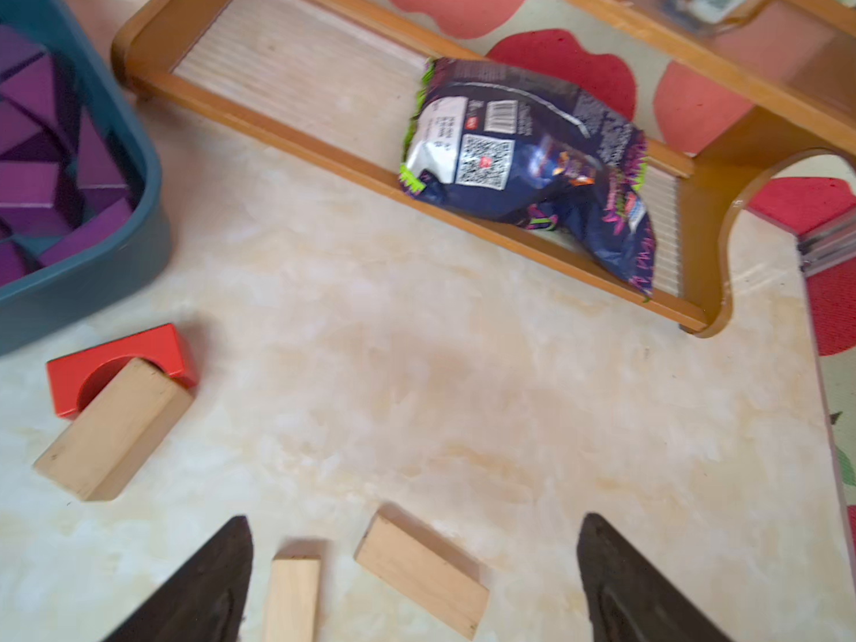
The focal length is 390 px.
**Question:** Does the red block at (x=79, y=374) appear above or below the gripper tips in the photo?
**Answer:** Above.

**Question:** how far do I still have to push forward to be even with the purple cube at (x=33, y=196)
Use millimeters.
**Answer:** 157 mm.

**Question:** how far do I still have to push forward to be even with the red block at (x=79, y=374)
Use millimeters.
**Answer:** 97 mm.

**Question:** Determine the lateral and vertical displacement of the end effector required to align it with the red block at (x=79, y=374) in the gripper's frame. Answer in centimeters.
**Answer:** Left by 16.7 cm, then down by 2.2 cm.

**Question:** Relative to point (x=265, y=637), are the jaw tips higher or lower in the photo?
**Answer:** Higher.

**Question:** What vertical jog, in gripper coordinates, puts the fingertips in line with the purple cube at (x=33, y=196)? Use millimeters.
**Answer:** Up by 48 mm.

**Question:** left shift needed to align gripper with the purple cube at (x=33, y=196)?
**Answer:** Yes.

